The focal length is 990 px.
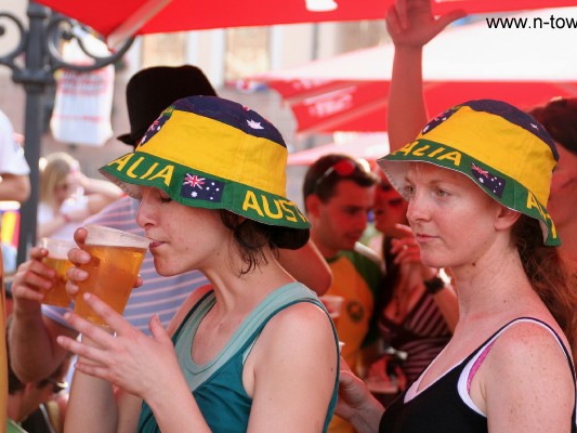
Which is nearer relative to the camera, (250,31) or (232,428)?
(232,428)

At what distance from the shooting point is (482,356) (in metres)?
2.06

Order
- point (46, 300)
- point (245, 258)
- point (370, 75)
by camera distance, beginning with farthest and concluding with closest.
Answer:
point (370, 75)
point (46, 300)
point (245, 258)

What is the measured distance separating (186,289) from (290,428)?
1374 millimetres

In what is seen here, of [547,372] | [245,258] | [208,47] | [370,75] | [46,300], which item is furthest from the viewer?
[208,47]

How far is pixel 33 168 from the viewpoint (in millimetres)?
4957

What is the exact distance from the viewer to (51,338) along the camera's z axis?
3597 millimetres

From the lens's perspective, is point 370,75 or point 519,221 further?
point 370,75

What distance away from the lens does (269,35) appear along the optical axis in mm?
22947

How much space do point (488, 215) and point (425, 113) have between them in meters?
1.28

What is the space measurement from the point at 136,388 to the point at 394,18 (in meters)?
1.82

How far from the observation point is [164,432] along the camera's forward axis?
202 cm

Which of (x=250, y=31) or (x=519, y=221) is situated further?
(x=250, y=31)

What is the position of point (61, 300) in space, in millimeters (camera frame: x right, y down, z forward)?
(-671, 248, 2940)

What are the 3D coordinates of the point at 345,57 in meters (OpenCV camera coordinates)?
(0.38, -1.06, 6.62)

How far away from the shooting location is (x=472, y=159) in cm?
216

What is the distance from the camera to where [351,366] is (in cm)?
463

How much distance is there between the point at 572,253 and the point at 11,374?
88.7 inches

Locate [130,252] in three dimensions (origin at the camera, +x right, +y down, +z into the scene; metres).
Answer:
(-0.38, 0.09, 2.38)

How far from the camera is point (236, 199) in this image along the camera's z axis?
215 centimetres

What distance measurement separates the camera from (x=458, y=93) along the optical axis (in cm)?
599

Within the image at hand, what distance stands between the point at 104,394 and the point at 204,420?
0.54 meters

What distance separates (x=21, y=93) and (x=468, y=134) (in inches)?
786
